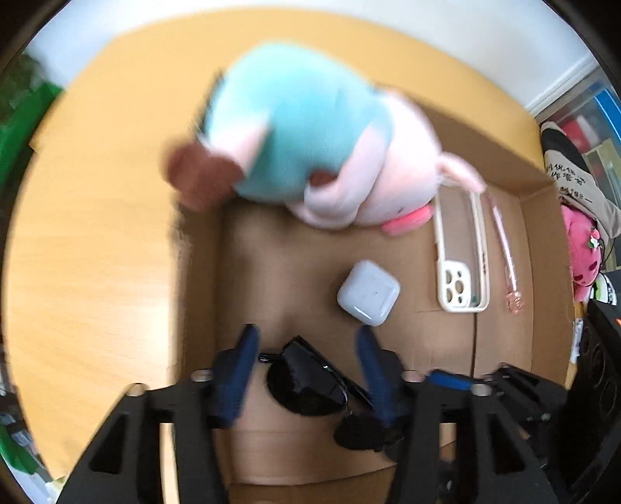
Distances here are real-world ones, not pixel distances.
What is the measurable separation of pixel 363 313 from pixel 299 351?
5.4cm

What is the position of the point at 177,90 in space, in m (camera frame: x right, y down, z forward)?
(-0.166, -0.226, 0.206)

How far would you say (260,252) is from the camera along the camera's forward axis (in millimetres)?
181

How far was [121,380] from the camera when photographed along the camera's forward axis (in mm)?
148

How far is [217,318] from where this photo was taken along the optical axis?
0.165 metres

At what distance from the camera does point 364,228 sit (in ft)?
0.654

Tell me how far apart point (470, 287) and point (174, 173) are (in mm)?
268

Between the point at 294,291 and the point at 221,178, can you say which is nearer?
the point at 221,178

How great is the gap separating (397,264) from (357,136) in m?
0.128

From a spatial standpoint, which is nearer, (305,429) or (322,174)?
(322,174)

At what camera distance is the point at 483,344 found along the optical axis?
8.07 inches

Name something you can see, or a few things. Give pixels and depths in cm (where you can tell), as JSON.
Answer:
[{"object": "plush pig", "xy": [311, 139], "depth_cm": 10.0}, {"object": "cardboard box", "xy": [542, 271]}]

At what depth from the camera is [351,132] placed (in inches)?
3.94

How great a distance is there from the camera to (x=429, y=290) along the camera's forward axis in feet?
0.663

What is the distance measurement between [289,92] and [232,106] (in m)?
0.028

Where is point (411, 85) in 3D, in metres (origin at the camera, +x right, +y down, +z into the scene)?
(0.169, -0.297, 0.274)

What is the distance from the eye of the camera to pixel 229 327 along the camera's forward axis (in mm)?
167

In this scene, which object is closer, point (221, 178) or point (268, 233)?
point (221, 178)
